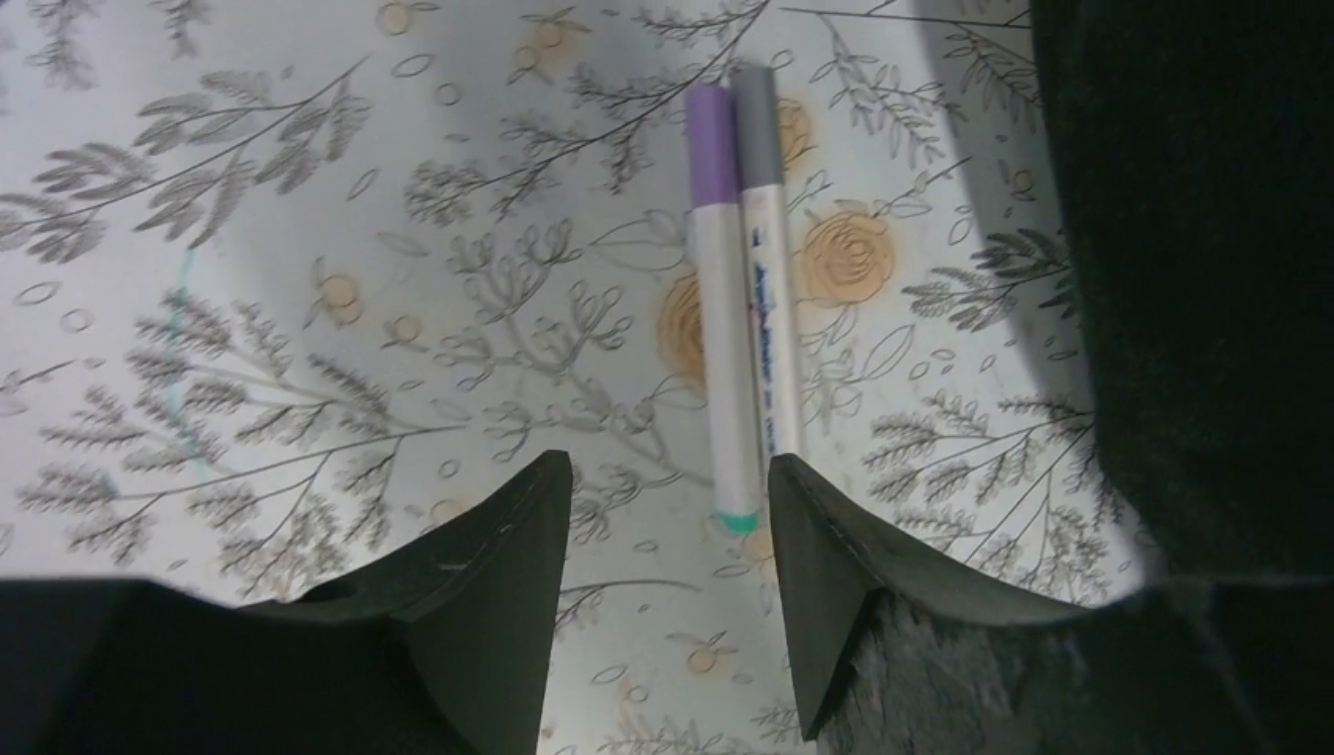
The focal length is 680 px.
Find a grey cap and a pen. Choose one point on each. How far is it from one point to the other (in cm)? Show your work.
Grey cap: pixel (752, 79), depth ≈ 17.9 cm
Pen: pixel (710, 126), depth ≈ 17.9 cm
Gap across the image ≈ 1.7 cm
Depth gap = 17.9 - 17.9 = 0.0 cm
Straight-line distance = √(gap across the image² + depth gap²) = √(1.7² + 0.0²) = 1.7 cm
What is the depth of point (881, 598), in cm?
7.2
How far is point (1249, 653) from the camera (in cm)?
3.2
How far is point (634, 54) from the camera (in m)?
0.182
